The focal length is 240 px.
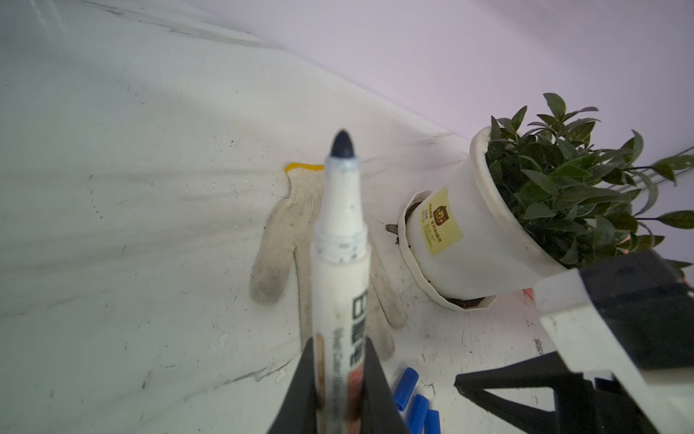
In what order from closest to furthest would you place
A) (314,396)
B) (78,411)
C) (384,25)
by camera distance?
1. (314,396)
2. (78,411)
3. (384,25)

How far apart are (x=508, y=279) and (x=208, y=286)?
0.272 metres

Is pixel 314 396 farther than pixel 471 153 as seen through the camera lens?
No

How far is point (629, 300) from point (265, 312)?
22.5 cm

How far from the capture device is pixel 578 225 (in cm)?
17.6

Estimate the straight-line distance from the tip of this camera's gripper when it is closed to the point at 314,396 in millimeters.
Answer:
30

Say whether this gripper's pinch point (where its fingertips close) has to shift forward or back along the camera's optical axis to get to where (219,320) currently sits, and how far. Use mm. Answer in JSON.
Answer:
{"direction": "forward", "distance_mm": 112}

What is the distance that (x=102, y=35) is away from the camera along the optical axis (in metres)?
0.284

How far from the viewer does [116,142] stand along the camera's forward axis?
237mm

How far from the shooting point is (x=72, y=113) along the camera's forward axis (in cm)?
23.2

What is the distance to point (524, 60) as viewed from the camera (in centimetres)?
40.4

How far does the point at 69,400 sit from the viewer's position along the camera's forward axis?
0.154 meters

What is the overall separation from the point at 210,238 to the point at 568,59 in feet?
1.908

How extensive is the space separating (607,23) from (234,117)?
547 mm

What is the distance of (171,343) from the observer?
187 mm

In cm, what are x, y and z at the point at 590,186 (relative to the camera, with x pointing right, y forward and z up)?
(17.5, 17.0, 1.8)

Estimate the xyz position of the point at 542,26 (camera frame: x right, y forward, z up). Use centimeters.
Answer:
(30.3, 36.5, 26.2)

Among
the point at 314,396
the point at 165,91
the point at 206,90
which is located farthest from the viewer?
the point at 206,90

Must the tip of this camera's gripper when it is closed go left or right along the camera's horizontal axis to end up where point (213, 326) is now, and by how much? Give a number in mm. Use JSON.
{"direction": "left", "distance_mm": 104}

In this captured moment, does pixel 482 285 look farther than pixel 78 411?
Yes

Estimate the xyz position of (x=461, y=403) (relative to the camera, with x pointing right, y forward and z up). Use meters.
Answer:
(0.128, 0.258, -0.188)

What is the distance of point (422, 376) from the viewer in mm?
255

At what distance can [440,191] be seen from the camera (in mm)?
277

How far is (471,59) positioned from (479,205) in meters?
0.317

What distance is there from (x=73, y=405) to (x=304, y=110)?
35.4 centimetres

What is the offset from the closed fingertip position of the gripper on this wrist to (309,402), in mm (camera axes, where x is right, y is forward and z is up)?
(-7, -33, 7)

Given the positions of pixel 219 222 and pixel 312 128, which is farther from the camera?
pixel 312 128
